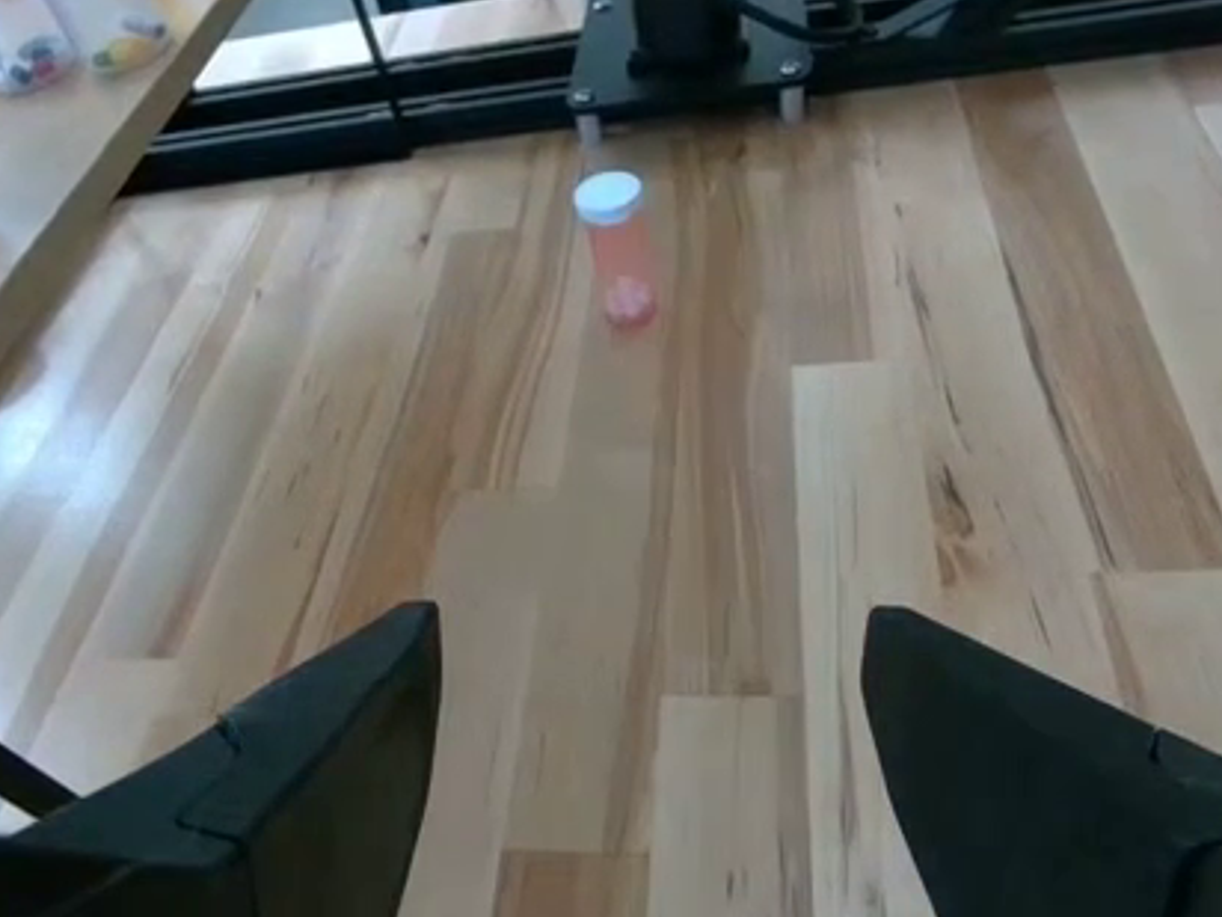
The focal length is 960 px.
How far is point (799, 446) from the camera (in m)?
0.351
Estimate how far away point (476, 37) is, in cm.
60.2
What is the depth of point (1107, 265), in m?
0.378
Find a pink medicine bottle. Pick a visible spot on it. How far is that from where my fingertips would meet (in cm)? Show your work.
Where the fingertips would meet: at (673, 654), depth ≈ 11.0 cm
Pink medicine bottle: at (609, 197), depth ≈ 37.1 cm
Forward = object depth - fingertip depth = 37.1 - 11.0 = 26.1 cm
Right of the fingertips ≈ -0.1 cm
Down from the fingertips ≈ -13.0 cm
Straight-line distance = √(forward² + right² + down²) = √(26.1² + (-0.1)² + (-13.0)²) = 29.2 cm
